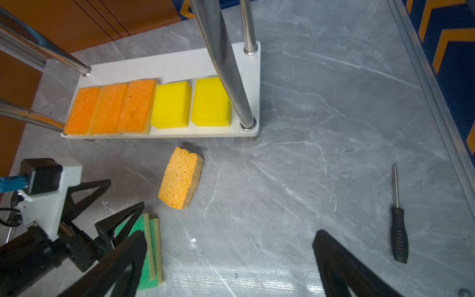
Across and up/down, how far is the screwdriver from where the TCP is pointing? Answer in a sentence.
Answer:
Getting the TCP in line with the screwdriver takes 259 mm to the right and 155 mm down.
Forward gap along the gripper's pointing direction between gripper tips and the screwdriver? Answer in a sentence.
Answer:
The approach-axis offset between the TCP and the screwdriver is 98 mm.
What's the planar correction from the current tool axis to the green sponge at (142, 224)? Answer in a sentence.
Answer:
It's 178 mm to the left and 200 mm down in the gripper's frame.
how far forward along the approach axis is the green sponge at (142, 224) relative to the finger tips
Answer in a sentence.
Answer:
Ignoring sideways offset, the green sponge at (142, 224) is ahead of the fingertips along the gripper's axis by 172 mm.
